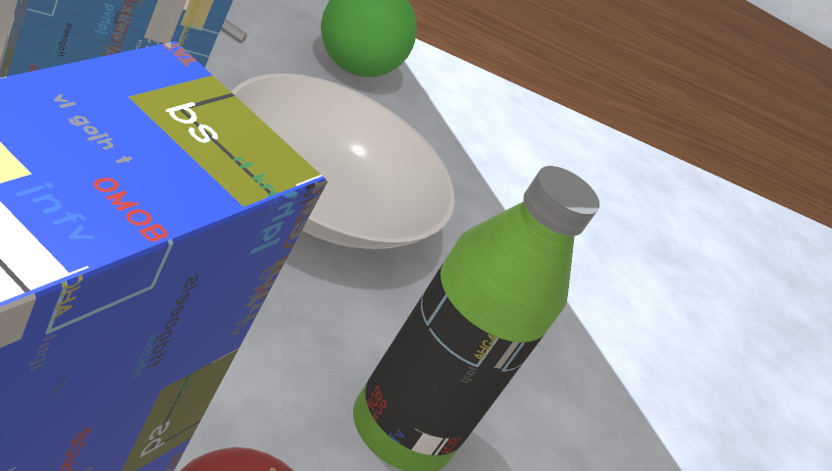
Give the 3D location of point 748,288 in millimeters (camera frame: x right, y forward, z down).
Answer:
(243, 851, 39)

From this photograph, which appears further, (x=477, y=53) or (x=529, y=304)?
(x=477, y=53)

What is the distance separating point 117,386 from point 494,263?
237 millimetres

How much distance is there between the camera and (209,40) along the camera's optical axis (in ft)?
1.788

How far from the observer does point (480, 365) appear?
0.519m

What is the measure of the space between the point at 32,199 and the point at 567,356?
48.3 cm

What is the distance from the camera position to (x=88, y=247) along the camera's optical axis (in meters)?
0.244

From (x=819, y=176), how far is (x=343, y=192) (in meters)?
2.294

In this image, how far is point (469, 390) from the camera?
20.85 inches

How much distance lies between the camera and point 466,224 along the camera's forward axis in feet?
2.451

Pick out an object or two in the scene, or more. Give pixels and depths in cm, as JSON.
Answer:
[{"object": "bottle", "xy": [475, 326], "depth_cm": 50.8}, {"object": "bowl", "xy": [355, 161], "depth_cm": 73.1}]

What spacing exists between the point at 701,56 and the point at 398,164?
2.420 metres

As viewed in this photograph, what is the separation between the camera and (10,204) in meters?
0.243

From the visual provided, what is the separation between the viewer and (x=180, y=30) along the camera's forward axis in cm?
53.8

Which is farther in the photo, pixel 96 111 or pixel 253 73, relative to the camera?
pixel 253 73

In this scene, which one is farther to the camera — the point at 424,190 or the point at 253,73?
the point at 253,73

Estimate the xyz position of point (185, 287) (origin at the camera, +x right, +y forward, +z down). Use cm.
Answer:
(-5.5, 27.9, 1.2)

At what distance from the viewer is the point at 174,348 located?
0.986 feet
